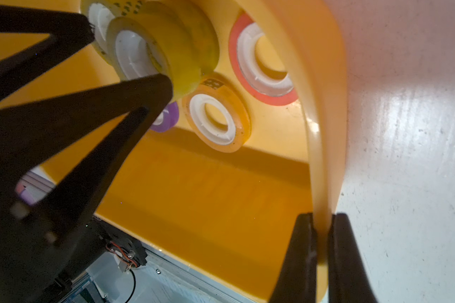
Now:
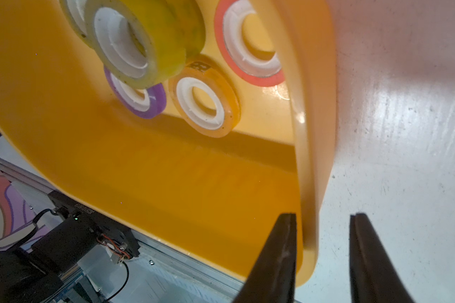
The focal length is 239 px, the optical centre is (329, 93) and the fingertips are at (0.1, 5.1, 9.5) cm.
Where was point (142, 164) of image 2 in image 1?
[154, 177]
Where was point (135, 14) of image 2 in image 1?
[153, 36]
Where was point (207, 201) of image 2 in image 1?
[217, 216]
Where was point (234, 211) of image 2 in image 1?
[243, 228]
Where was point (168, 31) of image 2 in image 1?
[184, 51]
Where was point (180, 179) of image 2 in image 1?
[191, 193]
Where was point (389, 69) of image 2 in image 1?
[399, 92]
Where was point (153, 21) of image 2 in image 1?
[170, 42]
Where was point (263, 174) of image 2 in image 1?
[272, 189]
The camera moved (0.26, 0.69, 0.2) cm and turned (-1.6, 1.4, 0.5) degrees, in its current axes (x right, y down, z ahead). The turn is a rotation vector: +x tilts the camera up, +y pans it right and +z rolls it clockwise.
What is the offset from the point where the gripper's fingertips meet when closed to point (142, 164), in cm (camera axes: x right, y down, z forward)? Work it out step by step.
Same point in image 1: (154, 177)
Lens distortion: small
With the camera's turn undone = (154, 177) rotated by (1.6, -1.4, -0.5) degrees = (147, 173)
Parallax in y = 173 - 164 = 9 px, too small to triangulate
Estimated depth ≈ 19.3 cm
Right of the camera ≈ -15.1 cm
Down from the camera ≈ 5.4 cm
Offset = (right, down, depth) - fingertips = (-15.1, 5.4, 19.3) - (0.1, 5.1, 9.5) = (-15.2, 0.3, 9.8) cm
Is that point where the fingertips would close? no
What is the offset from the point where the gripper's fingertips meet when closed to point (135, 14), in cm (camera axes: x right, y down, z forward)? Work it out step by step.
Same point in image 1: (153, 36)
Lens distortion: small
With the camera's turn undone = (153, 36) rotated by (1.6, -1.4, -0.5) degrees = (142, 29)
Parallax in y = 29 - 14 = 15 px
Pixels from centre = 29 - 93 = -64 px
Depth = (focal length × move down - pixels from centre × move ahead) / parallax = (239 × 0.69 - (-64) × 0.2) / 15 = (164.91 - (-12.8)) / 15 = 177.71 / 15 = 11.8 cm
Right of the camera ≈ -9.6 cm
Down from the camera ≈ -3.7 cm
Offset = (right, down, depth) - fingertips = (-9.6, -3.7, 11.8) - (0.1, 5.1, 9.5) = (-9.7, -8.8, 2.3) cm
Is that point where the fingertips would close? no
